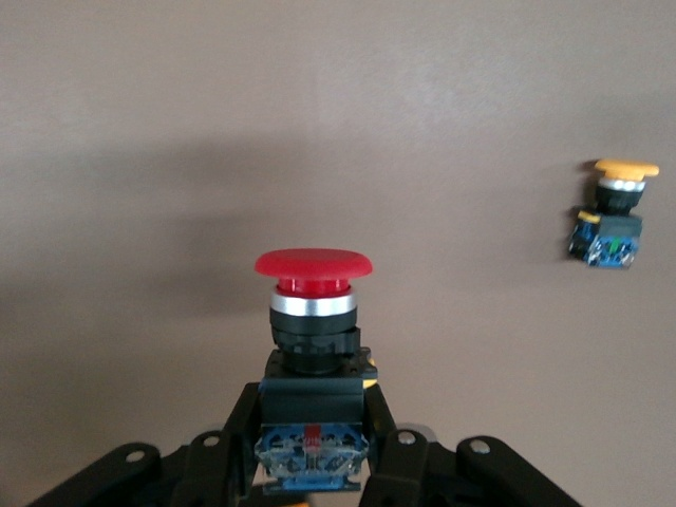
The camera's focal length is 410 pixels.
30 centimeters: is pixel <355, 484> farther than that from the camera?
No
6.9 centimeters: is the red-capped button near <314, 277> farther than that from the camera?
Yes
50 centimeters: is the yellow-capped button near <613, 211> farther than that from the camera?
No
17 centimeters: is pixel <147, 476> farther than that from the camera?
No
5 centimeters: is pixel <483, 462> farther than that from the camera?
Yes
